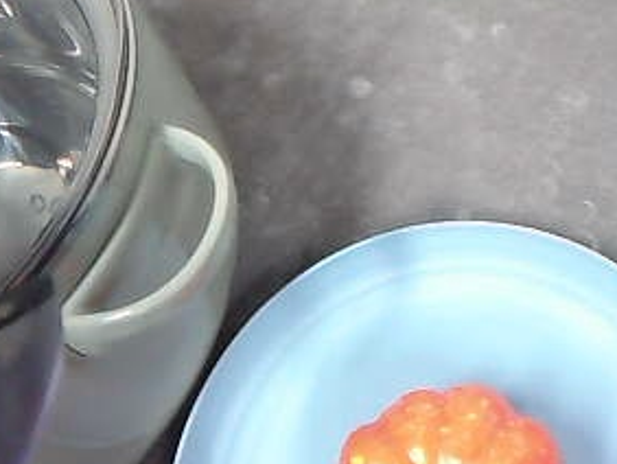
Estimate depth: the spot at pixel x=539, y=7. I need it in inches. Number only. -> 18
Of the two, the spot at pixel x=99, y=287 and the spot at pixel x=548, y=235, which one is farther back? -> spot at pixel x=548, y=235
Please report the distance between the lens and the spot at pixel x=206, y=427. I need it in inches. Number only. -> 15
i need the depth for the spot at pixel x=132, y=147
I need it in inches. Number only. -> 12
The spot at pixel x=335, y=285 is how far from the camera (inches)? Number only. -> 16
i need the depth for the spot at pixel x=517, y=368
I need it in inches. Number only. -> 15
